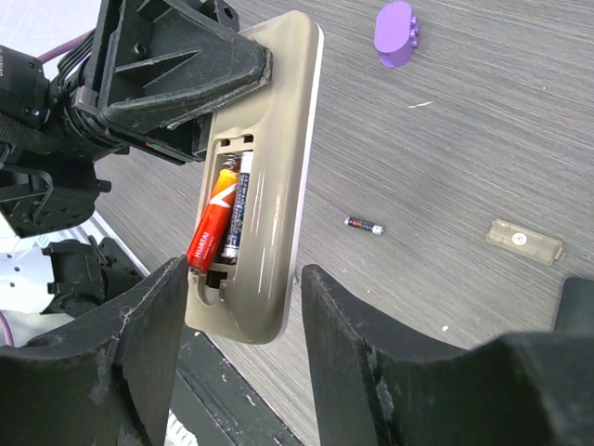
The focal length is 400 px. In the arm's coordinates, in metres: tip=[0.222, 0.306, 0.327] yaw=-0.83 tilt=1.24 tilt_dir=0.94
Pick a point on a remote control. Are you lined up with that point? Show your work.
Remote control: at (264, 186)
Spot straight below the gripper: (242, 269)
Gap right in the picture ≈ 0.011 m
Gap up in the picture ≈ 0.030 m
Picture right, in the arm's axes = (cos(yaw), sin(yaw)) = (cos(-0.83), sin(-0.83)) = (0.675, -0.738)
Picture up, in the arm's axes = (-sin(yaw), cos(yaw)) = (0.738, 0.675)
Move = gap right × picture right + gap up × picture up = 0.011 × (0.675, -0.738) + 0.030 × (0.738, 0.675) = (0.030, 0.012) m
New position = tip + move = (0.222, 0.306) + (0.030, 0.012) = (0.252, 0.318) m
Length of the move = √(0.030² + 0.012²) = 0.032 m
Lined up (within 0.02 m)? 0.032 ≥ 0.02, so no
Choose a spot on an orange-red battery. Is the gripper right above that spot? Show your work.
Orange-red battery: at (211, 233)
Spot straight below the gripper: (242, 269)
Gap right in the picture ≈ -0.011 m
Gap up in the picture ≈ 0.014 m
Picture right, in the arm's axes = (cos(yaw), sin(yaw)) = (cos(-0.83), sin(-0.83)) = (0.675, -0.738)
Picture up, in the arm's axes = (-sin(yaw), cos(yaw)) = (0.738, 0.675)
Move = gap right × picture right + gap up × picture up = -0.011 × (0.675, -0.738) + 0.014 × (0.738, 0.675) = (0.003, 0.018) m
New position = tip + move = (0.222, 0.306) + (0.003, 0.018) = (0.225, 0.324) m
Length of the move = √(0.003² + 0.018²) = 0.018 m
Lined up (within 0.02 m)? 0.018 < 0.02, so yes
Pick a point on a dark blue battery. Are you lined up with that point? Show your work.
Dark blue battery: at (236, 218)
Spot straight below the gripper: (242, 269)
Gap right in the picture ≈ -0.002 m
Gap up in the picture ≈ 0.020 m
Picture right, in the arm's axes = (cos(yaw), sin(yaw)) = (cos(-0.83), sin(-0.83)) = (0.675, -0.738)
Picture up, in the arm's axes = (-sin(yaw), cos(yaw)) = (0.738, 0.675)
Move = gap right × picture right + gap up × picture up = -0.002 × (0.675, -0.738) + 0.020 × (0.738, 0.675) = (0.013, 0.015) m
New position = tip + move = (0.222, 0.306) + (0.013, 0.015) = (0.235, 0.321) m
Length of the move = √(0.013² + 0.015²) = 0.01985 m
Lined up (within 0.02 m)? 0.01985 < 0.02, so yes
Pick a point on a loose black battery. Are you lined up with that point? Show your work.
Loose black battery: at (365, 226)
Spot straight below the gripper: (242, 269)
Gap right in the picture ≈ -0.024 m (measured in the arm's xy plane; from this camera angle, the point appears right of the landing spot)
Gap up in the picture ≈ 0.100 m
Picture right, in the arm's axes = (cos(yaw), sin(yaw)) = (cos(-0.83), sin(-0.83)) = (0.675, -0.738)
Picture up, in the arm's axes = (-sin(yaw), cos(yaw)) = (0.738, 0.675)
Move = gap right × picture right + gap up × picture up = -0.024 × (0.675, -0.738) + 0.100 × (0.738, 0.675) = (0.058, 0.085) m
New position = tip + move = (0.222, 0.306) + (0.058, 0.085) = (0.280, 0.391) m
Length of the move = √(0.058² + 0.085²) = 0.103 m
Lined up (within 0.02 m)? 0.103 ≥ 0.02, so no
